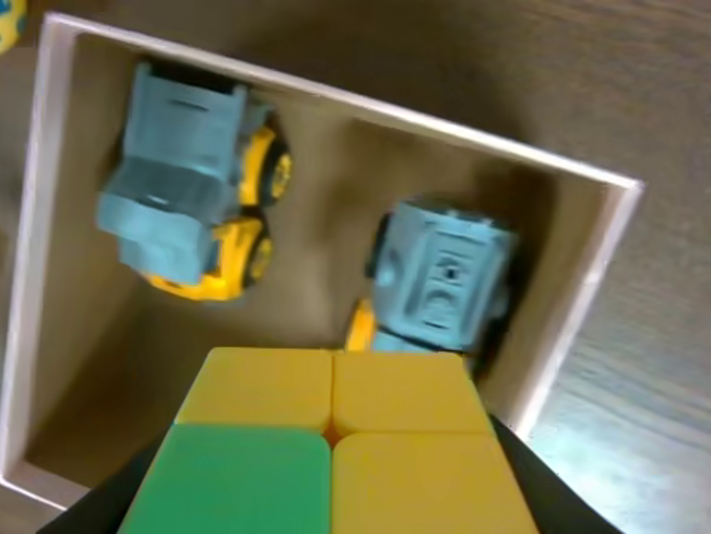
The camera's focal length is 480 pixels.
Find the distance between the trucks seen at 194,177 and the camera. 18.9 centimetres
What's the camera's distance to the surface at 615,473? 27.1 centimetres
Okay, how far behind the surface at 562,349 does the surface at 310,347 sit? 11.8 centimetres
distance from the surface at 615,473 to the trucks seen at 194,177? 26.6 centimetres
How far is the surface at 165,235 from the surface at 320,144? 9.8 centimetres
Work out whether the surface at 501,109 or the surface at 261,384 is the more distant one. the surface at 501,109
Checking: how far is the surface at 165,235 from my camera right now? 18.6 centimetres
